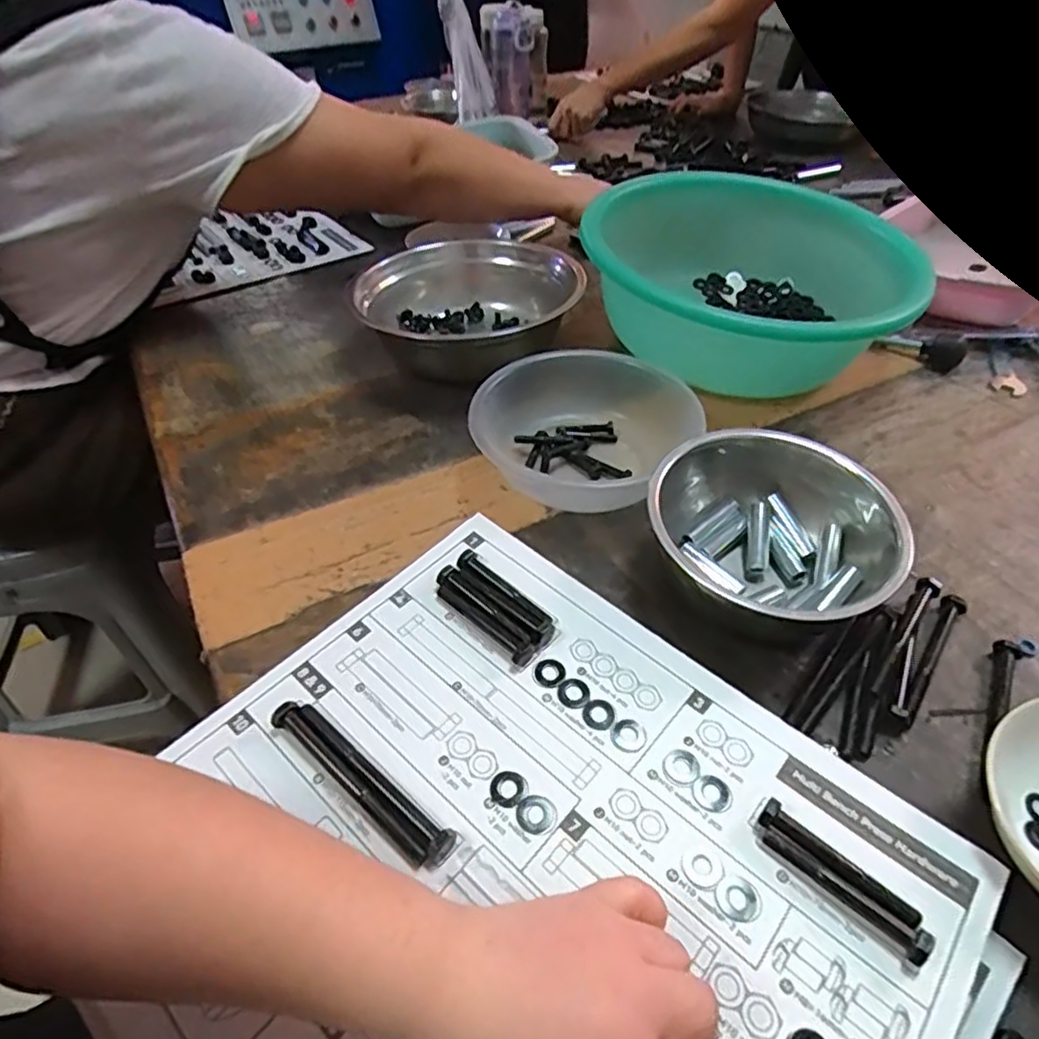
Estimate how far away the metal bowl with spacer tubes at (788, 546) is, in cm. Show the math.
Edges: (653, 533), (913, 533)
Physical span ≈ 18.9 cm
Span in pixels = 913 - 653 = 260 px
Focal length ≈ 660 px
Distance from the camera = focal length × physical span / span in pixels = 660 × 18.9 / 260 = 48.0 cm
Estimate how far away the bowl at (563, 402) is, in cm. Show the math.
Edges: (467, 427), (707, 427)
Physical span ≈ 20.8 cm
Span in pixels = 707 - 467 = 240 px
Distance from the camera = focal length × physical span / span in pixels = 660 × 20.8 / 240 = 57.2 cm
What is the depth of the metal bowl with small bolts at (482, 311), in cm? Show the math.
Edges: (350, 289), (586, 287)
Physical span ≈ 25.5 cm
Span in pixels = √((586 - 350)² + (289 - 287)²) = 236 px
Distance from the camera = focal length × physical span / span in pixels = 660 × 25.5 / 236 = 71.3 cm
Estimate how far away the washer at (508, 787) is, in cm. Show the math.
Edges: (508, 770), (508, 808)
Physical span ≈ 2.1 cm
Span in pixels = 808 - 770 = 38 px
Distance from the camera = focal length × physical span / span in pixels = 660 × 2.1 / 38 = 36.5 cm
